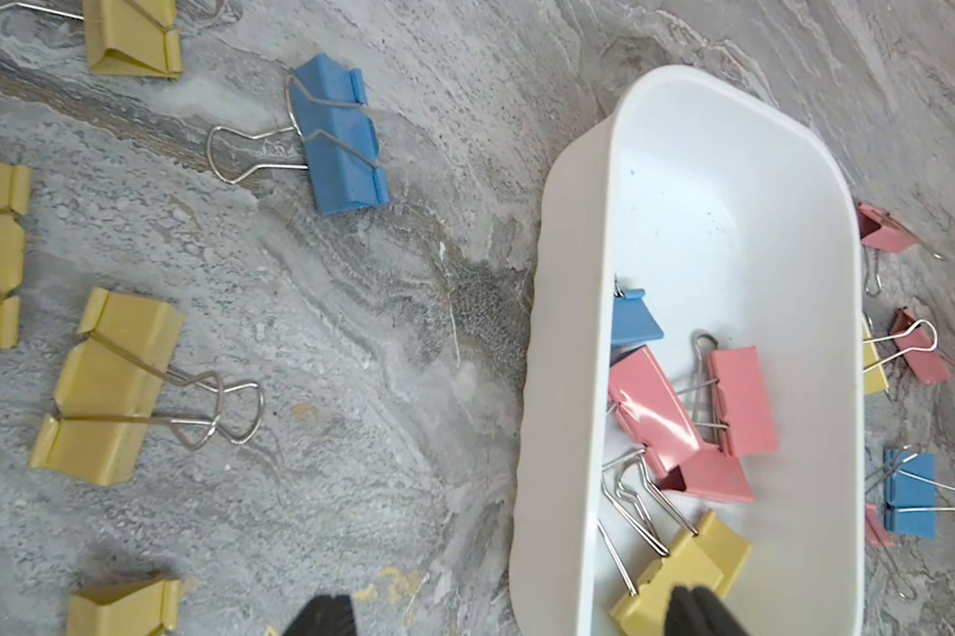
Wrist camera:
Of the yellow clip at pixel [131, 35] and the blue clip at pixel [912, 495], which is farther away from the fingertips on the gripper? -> blue clip
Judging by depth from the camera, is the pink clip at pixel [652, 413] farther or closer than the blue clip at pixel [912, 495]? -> closer
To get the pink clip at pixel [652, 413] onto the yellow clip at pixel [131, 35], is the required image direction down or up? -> up
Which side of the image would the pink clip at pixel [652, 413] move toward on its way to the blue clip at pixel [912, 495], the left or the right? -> right
